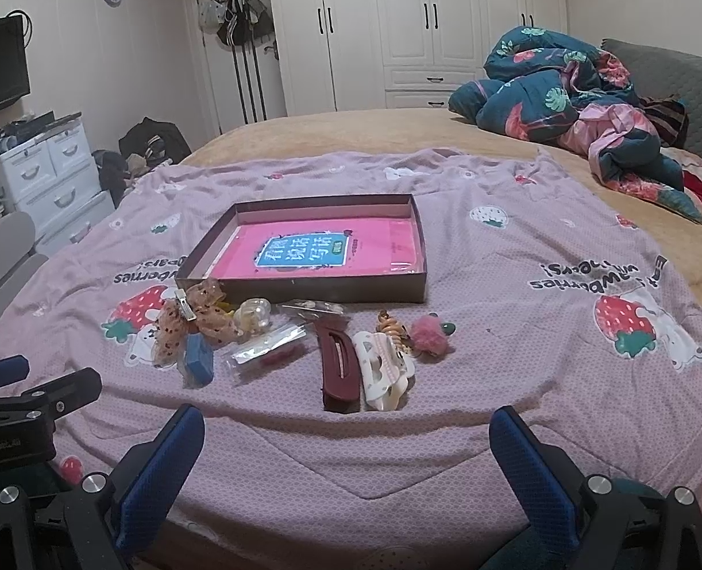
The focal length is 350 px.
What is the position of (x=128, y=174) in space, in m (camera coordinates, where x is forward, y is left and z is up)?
(1.634, 1.244, 0.647)

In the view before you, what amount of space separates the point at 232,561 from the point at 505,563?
21.7 centimetres

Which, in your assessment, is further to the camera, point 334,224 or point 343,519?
point 334,224

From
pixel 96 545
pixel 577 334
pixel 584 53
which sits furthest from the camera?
pixel 584 53

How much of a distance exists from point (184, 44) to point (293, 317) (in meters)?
3.526

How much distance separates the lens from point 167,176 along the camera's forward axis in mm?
871

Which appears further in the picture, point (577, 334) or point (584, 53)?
point (584, 53)

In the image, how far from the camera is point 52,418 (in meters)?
0.113

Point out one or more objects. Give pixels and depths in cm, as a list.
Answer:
- pink pompom (431, 333): 30.5 cm
- maroon clip (336, 368): 29.0 cm
- crumpled blue floral quilt (574, 101): 89.7 cm
- dotted bow clip (189, 319): 33.6 cm
- shallow brown box (304, 287): 38.5 cm
- plastic packet (267, 345): 32.0 cm

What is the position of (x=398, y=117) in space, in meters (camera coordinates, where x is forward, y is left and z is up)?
(1.445, -0.211, 0.750)

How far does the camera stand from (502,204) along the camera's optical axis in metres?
0.558

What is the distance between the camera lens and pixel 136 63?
192.8 centimetres

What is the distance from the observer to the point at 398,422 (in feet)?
0.825

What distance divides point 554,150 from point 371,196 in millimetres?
825

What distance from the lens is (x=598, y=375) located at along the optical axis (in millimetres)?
259

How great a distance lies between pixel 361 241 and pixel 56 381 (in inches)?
16.77

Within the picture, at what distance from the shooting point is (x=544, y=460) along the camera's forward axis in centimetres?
7.9

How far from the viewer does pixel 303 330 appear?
1.144 ft
